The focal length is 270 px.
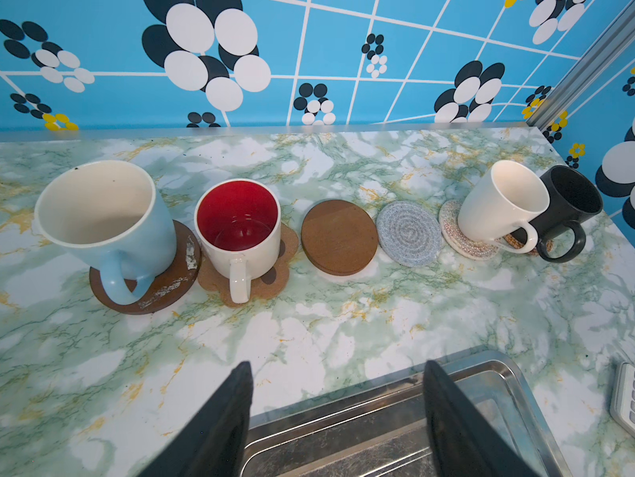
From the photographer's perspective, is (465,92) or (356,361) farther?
(465,92)

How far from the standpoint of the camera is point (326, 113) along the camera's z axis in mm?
508

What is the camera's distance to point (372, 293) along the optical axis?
0.356 meters

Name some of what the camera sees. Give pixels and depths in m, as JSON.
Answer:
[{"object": "brown disc", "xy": [169, 285], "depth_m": 0.323}, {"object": "cream mug", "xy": [500, 207], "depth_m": 0.324}, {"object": "bare grey mat", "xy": [409, 233], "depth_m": 0.399}, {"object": "blue mug", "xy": [104, 219], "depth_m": 0.286}, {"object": "whitish mat", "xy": [462, 243], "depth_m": 0.402}, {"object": "bare disc", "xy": [338, 237], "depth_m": 0.376}]

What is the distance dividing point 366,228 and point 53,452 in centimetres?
38.1

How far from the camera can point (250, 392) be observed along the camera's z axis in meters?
0.101

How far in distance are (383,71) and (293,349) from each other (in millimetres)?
447

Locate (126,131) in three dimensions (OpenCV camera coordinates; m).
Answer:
(-0.301, -0.160, 0.433)

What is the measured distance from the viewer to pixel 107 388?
11.18 inches

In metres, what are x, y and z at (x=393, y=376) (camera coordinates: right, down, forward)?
(0.090, 0.150, 0.315)

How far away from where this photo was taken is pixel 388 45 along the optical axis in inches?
16.58

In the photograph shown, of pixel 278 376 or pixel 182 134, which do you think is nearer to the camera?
pixel 278 376

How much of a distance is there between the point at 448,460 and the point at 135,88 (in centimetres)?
52.3

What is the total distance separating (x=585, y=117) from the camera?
1.817 ft

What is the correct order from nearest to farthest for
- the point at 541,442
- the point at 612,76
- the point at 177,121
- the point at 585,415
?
1. the point at 541,442
2. the point at 585,415
3. the point at 177,121
4. the point at 612,76

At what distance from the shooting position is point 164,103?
43.2cm

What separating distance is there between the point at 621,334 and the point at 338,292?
43.0 cm

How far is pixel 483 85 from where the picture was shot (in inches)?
20.80
